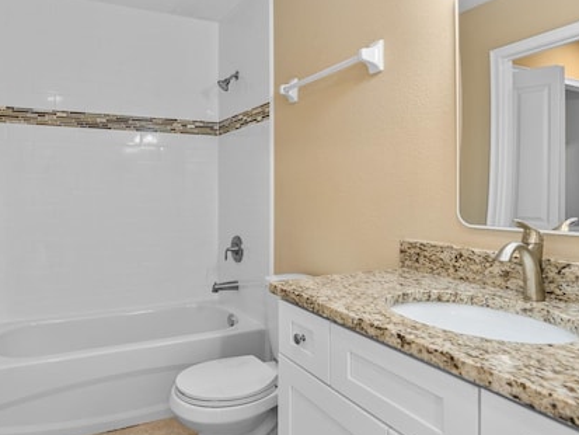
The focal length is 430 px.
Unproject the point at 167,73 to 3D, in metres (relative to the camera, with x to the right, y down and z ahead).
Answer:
(-0.86, -1.00, 2.86)

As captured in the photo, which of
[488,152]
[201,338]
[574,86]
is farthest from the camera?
[201,338]

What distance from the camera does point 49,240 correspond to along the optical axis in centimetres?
249

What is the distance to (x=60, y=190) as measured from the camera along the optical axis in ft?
8.24

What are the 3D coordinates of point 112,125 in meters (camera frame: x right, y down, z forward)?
(-1.17, -0.61, 2.67)

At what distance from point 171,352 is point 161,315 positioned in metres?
0.66

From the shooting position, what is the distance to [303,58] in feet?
6.97

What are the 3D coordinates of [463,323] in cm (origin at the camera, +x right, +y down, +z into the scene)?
(43, 27, 116)

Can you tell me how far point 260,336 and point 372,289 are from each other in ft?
4.39

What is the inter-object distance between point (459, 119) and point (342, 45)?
71 cm

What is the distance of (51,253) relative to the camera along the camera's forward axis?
98.3 inches

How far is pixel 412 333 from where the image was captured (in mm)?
869

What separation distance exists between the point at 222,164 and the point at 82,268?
1167 mm

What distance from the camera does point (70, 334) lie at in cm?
249

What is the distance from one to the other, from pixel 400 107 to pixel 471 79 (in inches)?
10.8

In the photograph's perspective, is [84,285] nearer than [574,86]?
No

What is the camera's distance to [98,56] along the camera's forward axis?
8.55ft

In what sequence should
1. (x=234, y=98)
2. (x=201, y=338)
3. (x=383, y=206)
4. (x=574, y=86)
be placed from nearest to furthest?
1. (x=574, y=86)
2. (x=383, y=206)
3. (x=201, y=338)
4. (x=234, y=98)

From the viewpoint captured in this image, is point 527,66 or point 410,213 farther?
point 410,213

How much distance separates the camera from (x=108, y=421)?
203 centimetres

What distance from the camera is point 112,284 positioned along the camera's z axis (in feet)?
8.87

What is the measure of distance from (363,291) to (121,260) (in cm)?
201

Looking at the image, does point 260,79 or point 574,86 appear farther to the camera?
point 260,79
